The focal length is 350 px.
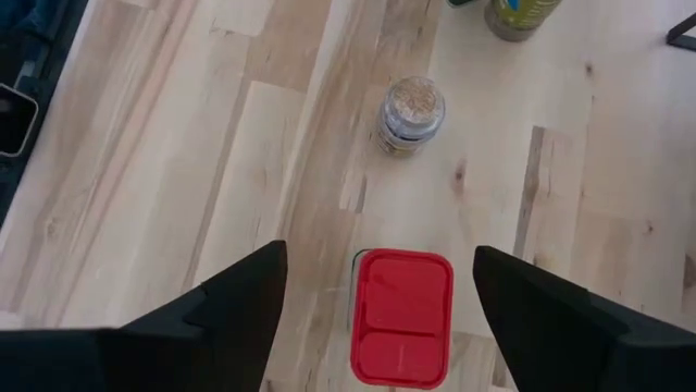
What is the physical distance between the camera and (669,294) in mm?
261

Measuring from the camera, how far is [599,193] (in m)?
0.270

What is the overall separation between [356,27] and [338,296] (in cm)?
20.9

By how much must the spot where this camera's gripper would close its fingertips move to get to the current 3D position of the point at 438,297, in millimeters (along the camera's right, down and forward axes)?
(34, 31, 65)

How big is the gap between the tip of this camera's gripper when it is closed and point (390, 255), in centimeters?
6.9

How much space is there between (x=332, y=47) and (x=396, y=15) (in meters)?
0.059

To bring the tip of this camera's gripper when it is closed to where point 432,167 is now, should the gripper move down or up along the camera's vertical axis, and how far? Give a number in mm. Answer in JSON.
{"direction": "up", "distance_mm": 42}

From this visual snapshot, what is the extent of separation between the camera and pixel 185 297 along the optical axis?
0.068 m

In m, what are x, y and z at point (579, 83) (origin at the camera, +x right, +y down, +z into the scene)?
(0.186, -0.093, 0.282)

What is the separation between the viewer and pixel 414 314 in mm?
172

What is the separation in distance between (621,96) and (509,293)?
0.287 meters

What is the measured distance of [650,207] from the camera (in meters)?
0.270

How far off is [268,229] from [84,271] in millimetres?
132

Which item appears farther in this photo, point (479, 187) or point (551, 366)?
point (479, 187)

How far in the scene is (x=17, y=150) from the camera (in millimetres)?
241

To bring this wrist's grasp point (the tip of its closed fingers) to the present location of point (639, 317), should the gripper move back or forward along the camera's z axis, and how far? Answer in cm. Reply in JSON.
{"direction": "back", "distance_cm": 4.5}

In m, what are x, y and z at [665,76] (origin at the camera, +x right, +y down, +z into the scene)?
(0.259, -0.099, 0.286)

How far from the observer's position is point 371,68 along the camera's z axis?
0.276 metres

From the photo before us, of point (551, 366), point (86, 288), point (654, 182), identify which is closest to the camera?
point (551, 366)

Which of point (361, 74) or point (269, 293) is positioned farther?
point (361, 74)

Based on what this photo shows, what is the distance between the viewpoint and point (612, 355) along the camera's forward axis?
5.8 cm

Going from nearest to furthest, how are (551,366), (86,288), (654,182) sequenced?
(551,366), (86,288), (654,182)

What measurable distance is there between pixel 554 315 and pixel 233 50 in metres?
0.279

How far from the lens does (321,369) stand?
244mm

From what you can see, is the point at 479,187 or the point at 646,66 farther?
the point at 646,66

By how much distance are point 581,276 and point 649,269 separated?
0.177 feet

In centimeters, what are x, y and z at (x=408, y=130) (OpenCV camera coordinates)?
(3.6, -4.1, 21.4)
